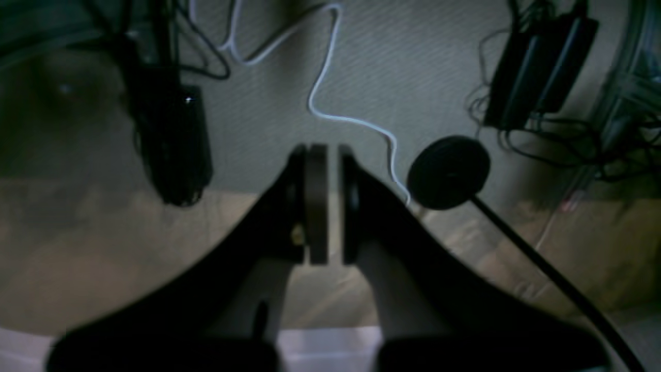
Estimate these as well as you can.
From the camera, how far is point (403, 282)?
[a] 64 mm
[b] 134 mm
a
